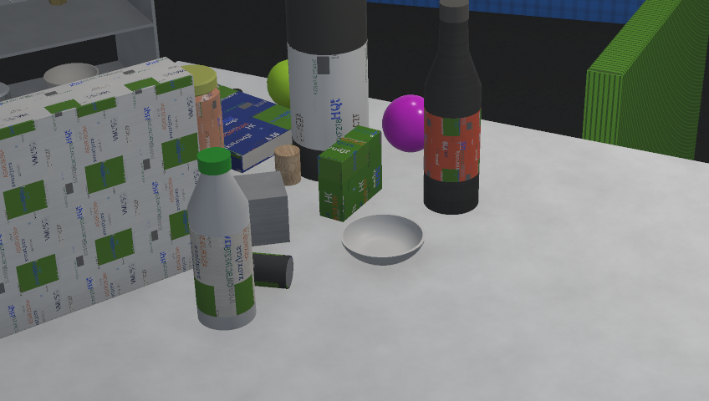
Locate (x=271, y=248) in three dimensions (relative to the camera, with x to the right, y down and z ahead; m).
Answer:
(-0.086, 0.050, 1.370)

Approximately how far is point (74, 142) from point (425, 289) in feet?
1.198

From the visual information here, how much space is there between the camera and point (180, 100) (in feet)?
4.095

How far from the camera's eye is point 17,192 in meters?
1.188

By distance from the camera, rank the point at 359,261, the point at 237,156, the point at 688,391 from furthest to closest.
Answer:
the point at 237,156, the point at 359,261, the point at 688,391

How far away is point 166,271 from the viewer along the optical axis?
1.321 metres

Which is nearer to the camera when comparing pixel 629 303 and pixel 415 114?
pixel 629 303

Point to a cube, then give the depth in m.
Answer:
[266,207], 1.355 m

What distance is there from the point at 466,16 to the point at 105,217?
0.409 m

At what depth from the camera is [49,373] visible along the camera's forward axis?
119.2 centimetres

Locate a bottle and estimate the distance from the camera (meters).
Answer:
[452, 118], 1.365 meters

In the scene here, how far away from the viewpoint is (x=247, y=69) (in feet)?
12.105

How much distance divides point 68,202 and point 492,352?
1.354 ft

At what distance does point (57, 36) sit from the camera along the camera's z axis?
2547 millimetres

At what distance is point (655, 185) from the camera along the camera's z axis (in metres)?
1.468

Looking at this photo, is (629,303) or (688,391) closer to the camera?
(688,391)

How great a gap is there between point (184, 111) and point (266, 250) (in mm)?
189

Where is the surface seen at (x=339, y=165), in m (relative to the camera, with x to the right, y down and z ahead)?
(-0.016, -0.036, 1.380)

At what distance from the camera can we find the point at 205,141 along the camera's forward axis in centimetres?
144.3
